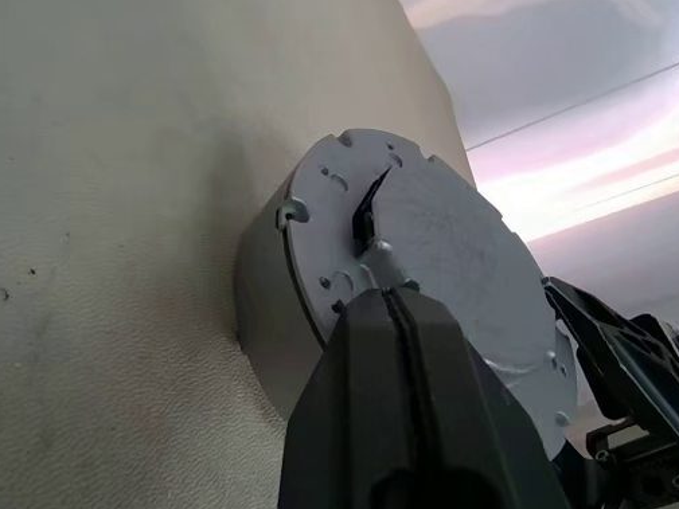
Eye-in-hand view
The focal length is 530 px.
The spot at pixel 354,249 — depth? Give it in centimetres. Roughly is fine.
12 centimetres.
Which lies at the greater depth: the lid located at 463,257 or the spot at pixel 217,66?
The spot at pixel 217,66.
which of the spot at pixel 601,340 and the spot at pixel 203,343 does the camera see from farther away
The spot at pixel 601,340.
